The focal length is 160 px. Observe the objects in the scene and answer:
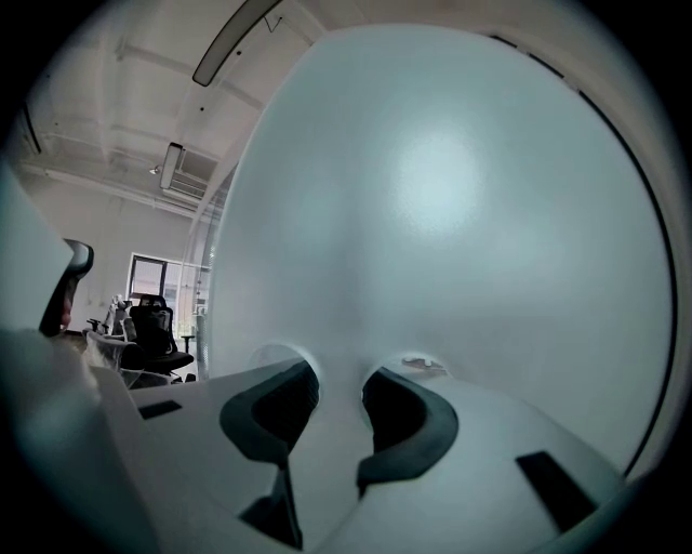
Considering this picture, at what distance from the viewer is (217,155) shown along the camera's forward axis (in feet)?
7.296

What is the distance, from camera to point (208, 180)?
2.585 m

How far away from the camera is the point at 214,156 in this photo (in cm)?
222.1

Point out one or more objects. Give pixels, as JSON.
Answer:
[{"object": "door", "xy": [454, 218]}]
